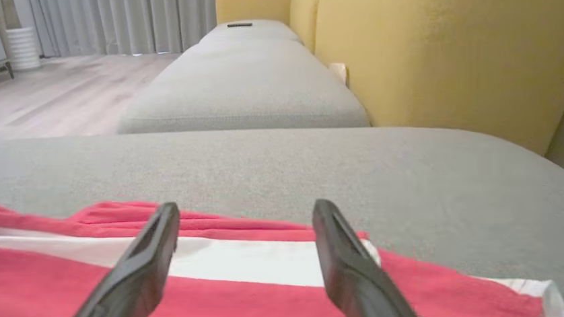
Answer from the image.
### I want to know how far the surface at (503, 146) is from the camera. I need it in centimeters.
48.0 centimeters

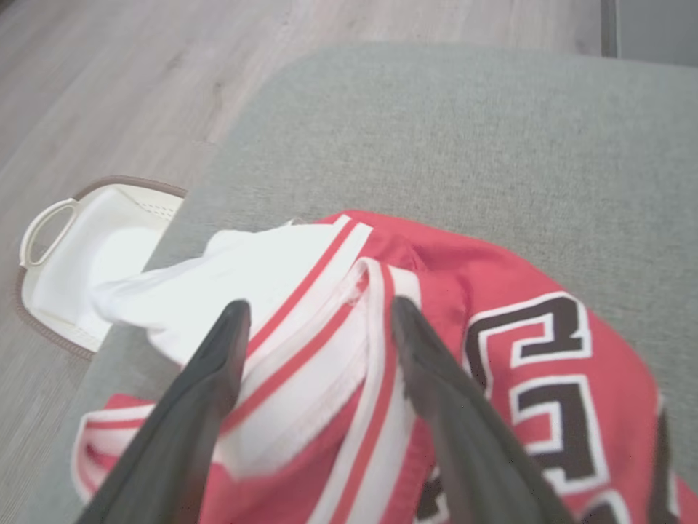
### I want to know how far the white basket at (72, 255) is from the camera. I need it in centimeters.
49.3 centimeters

